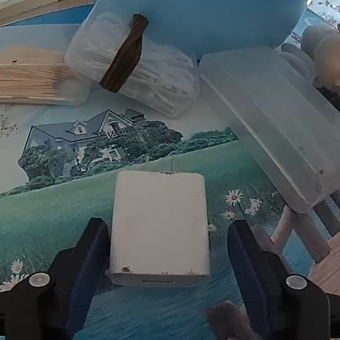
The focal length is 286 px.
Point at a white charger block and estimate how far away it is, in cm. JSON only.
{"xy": [160, 226], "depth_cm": 10.6}
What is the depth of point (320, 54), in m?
0.16
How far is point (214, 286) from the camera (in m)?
0.11
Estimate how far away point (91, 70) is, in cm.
14.1
